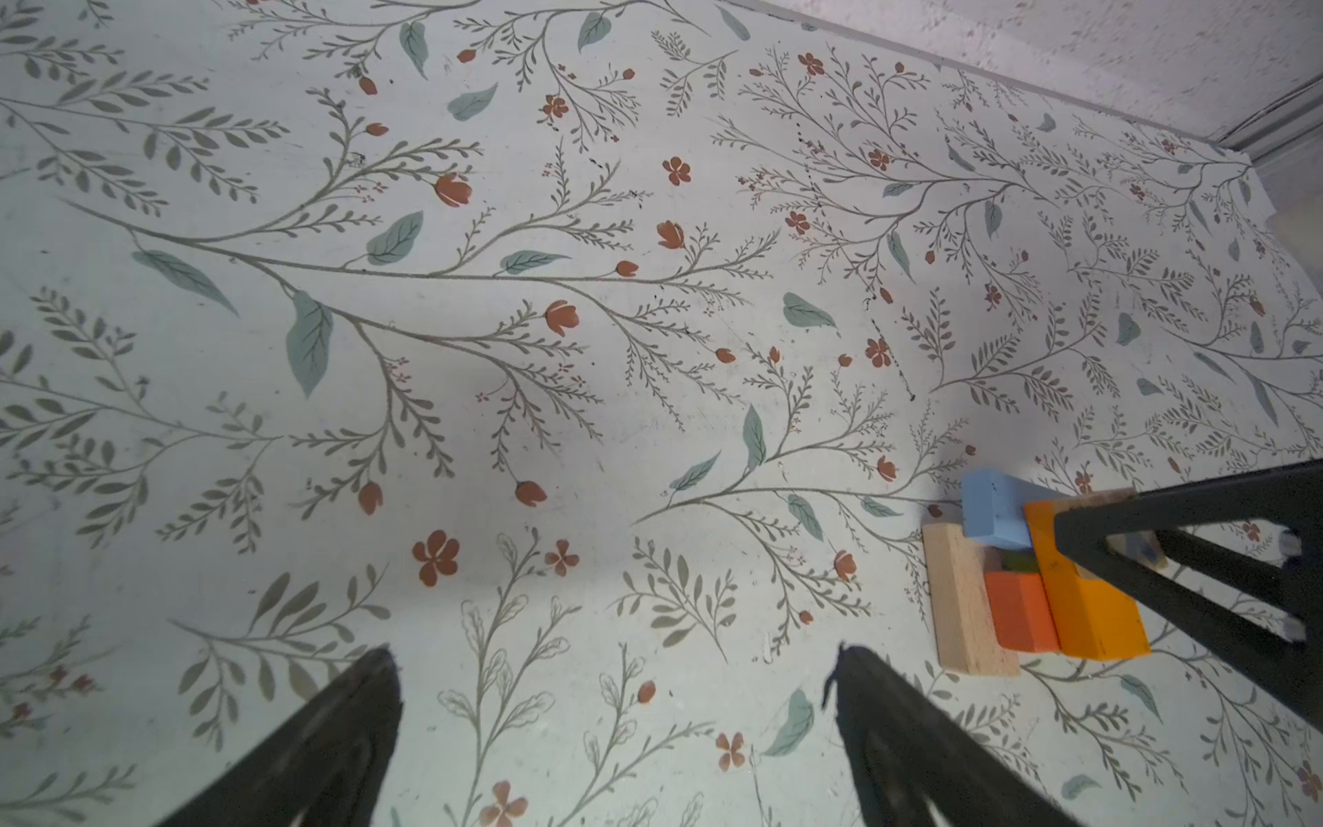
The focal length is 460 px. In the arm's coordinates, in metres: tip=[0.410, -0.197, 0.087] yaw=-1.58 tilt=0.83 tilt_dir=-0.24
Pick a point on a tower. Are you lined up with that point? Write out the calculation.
Tower: pixel (1031, 587)
Going straight down, the gripper lands at: (562, 633)
Error right in the image: about 0.196 m
Error up in the image: about 0.013 m
Image right, in the arm's axes = (cos(yaw), sin(yaw)) = (cos(-1.58), sin(-1.58)) = (-0.009, -1.000)
Image up, in the arm's axes = (-sin(yaw), cos(yaw)) = (1.000, -0.009)
Move = error right * image right + error up * image up = 0.196 * (-0.009, -1.000) + 0.013 * (1.000, -0.009) = (0.011, -0.196) m
Target = tip + move = (0.410, -0.197) + (0.011, -0.196) = (0.421, -0.393) m
Length of the move = sqrt(0.011^2 + (-0.196)^2) = 0.196 m
Lined up (within 0.02 m)? 0.196 >= 0.02, so no
